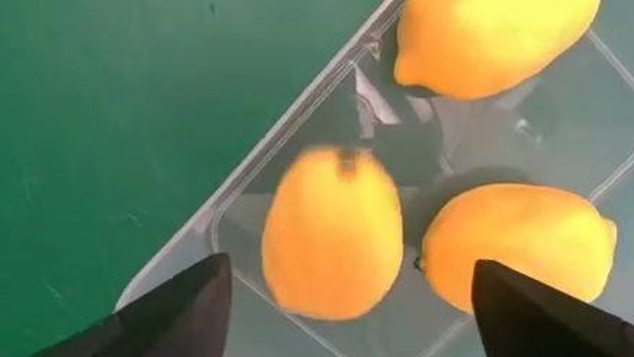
**please estimate depth for the spot at pixel column 174, row 243
Use centimetres.**
Approx. 20.3 centimetres

**How far off is the spot at pixel column 174, row 243 from the spot at pixel column 449, row 324 (centimetres)?**
Approx. 12.8 centimetres

**What's the 3D distance the spot at pixel column 54, row 293 to the spot at pixel column 305, row 73 (centimetres)?**
Approx. 14.6 centimetres

**So how far is the spot at pixel column 95, row 153 from the spot at pixel column 549, row 222 (centimetres)?**
Approx. 17.4 centimetres

